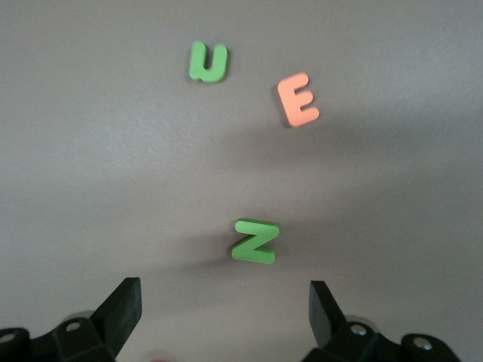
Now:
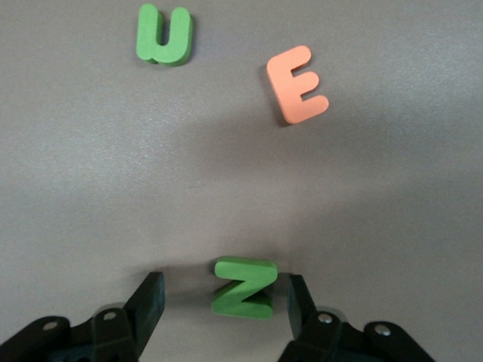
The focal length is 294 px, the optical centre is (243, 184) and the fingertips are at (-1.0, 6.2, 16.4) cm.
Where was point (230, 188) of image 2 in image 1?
[248, 169]
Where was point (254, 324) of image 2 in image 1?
[261, 266]
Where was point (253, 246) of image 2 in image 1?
[263, 211]
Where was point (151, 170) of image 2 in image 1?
[193, 155]
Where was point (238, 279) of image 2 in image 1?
[251, 234]
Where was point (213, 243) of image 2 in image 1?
[234, 208]
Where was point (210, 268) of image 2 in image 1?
[232, 225]
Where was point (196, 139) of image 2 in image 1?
[226, 134]
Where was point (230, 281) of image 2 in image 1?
[245, 235]
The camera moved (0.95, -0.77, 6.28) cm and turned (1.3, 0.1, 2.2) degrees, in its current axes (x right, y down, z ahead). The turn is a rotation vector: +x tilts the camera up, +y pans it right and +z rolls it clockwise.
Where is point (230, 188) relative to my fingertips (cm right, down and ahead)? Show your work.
Same point in image 1: (248, 169)
Lens distortion: small
Without the rotation = (248, 169) rotated by (-1.3, -0.1, -2.2) degrees = (247, 176)
Shift in x = 247 - 230 = 17 px
Pixels from centre = 247 - 243 = 4 px
Depth = (focal length × move right - pixels from centre × move ahead) / shift = (294 × 0.95 - 4 × 6.28) / 17 = (279.3 - 25.12) / 17 = 254.18 / 17 = 15.0 cm
Right of the camera = (x - centre x) × depth / focal length = (230 - 243) × 15.0 / 294 = -0.7 cm
Down from the camera = (y - centre y) × depth / focal length = (188 - 184) × 15.0 / 294 = 0.2 cm
Offset = (right, down, depth) - fingertips = (-0.7, 0.2, 15.0) - (-1.0, 6.2, 16.4) = (0.3, -6.0, -1.4) cm
Between the fingers? no
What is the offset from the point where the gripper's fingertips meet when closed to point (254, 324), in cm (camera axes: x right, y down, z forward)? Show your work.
Same point in image 1: (261, 266)
Lens distortion: small
Without the rotation = (261, 266) rotated by (-1.3, -0.1, -2.2) degrees = (264, 272)
Shift in y = 272 - 324 = -52 px
Pixels from centre = 272 - 184 = 88 px
Depth = (focal length × move down - pixels from centre × move ahead) / shift = (294 × (-0.77) - 88 × 6.28) / (-52) = (-226.38 - 552.64) / (-52) = -779.02 / (-52) = 15.0 cm
Right of the camera = (x - centre x) × depth / focal length = (254 - 243) × 15.0 / 294 = 0.6 cm
Down from the camera = (y - centre y) × depth / focal length = (324 - 184) × 15.0 / 294 = 7.1 cm
Offset = (right, down, depth) - fingertips = (0.6, 7.1, 15.0) - (-1.0, 6.2, 16.4) = (1.6, 0.9, -1.4) cm
Between the fingers? yes
